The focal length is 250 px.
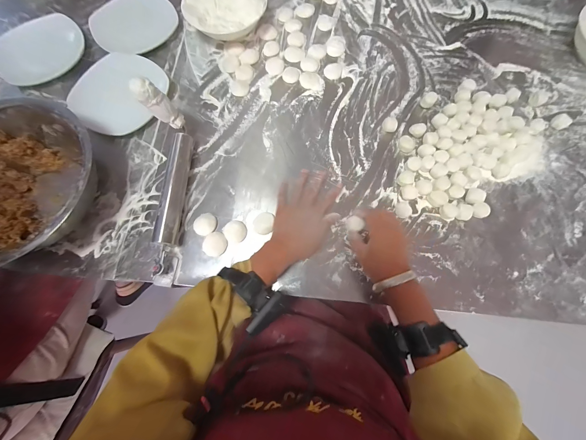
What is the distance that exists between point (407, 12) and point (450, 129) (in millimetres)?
323

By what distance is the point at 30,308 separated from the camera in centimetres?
47.2

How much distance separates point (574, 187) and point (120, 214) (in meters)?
0.814

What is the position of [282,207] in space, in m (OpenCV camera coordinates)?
(-0.017, -0.022, 0.418)

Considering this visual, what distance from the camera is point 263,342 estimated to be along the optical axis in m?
0.439

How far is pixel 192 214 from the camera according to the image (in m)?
0.444

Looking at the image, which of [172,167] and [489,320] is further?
[489,320]

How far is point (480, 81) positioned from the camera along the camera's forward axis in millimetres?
512

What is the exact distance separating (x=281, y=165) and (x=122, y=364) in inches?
14.08

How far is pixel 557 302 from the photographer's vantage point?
1.280ft

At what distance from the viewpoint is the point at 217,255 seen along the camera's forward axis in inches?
16.64

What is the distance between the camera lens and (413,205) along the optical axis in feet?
1.444

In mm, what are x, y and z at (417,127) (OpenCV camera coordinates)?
(232, -173, 466)

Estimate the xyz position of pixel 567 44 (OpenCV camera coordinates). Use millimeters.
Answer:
(583, -374, 530)

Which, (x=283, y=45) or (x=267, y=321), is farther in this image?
(x=283, y=45)

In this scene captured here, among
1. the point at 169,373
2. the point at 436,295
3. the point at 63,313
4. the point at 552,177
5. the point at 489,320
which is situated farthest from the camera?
the point at 489,320

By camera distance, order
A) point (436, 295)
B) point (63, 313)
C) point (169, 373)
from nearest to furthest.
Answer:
point (169, 373) → point (436, 295) → point (63, 313)

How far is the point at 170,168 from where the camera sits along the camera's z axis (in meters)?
0.433

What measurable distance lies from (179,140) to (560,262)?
678 mm

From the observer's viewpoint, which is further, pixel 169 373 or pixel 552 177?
pixel 552 177

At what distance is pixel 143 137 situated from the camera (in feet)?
1.621

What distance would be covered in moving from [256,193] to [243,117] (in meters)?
0.163

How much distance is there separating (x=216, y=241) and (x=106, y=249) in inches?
7.61
